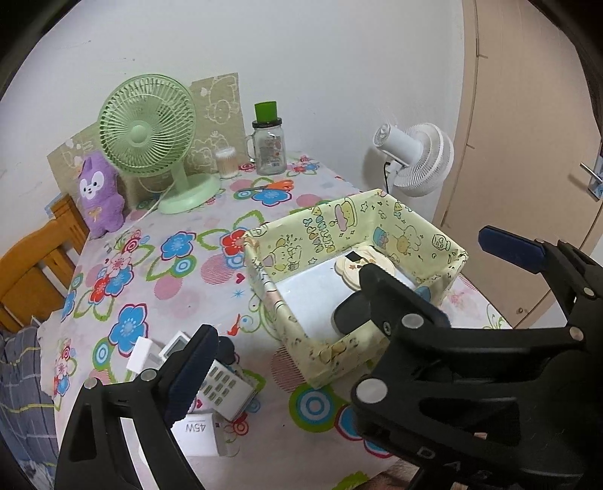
| which nearer point (232, 82) vs point (480, 177) | Point (232, 82) |
| point (118, 154) z distance from camera | 12 in |
| camera-to-point (395, 222) distance | 11 in |
| depth at point (441, 103) | 29 in |
| d(point (387, 294), point (161, 360)) | 11 in |
| point (387, 294) observed depth | 3 in |
